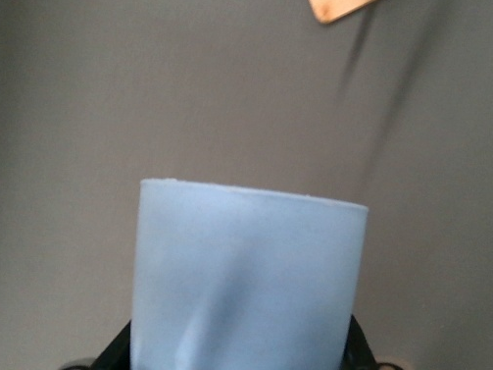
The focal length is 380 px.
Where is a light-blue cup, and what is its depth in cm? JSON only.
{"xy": [245, 279], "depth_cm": 10.2}
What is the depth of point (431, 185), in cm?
48.5
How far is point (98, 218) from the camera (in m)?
0.517
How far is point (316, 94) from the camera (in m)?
0.451
